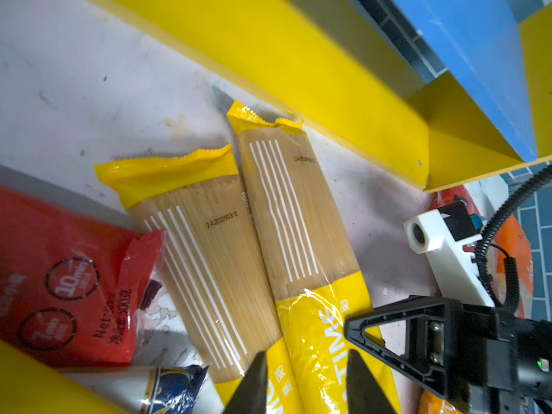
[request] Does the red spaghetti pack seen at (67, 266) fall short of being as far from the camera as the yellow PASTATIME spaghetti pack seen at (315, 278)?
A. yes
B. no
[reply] A
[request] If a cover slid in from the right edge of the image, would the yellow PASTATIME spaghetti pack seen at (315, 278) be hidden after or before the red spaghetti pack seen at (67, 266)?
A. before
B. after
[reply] A
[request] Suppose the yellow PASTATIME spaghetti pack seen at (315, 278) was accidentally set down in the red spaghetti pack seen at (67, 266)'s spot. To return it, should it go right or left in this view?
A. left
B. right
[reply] B
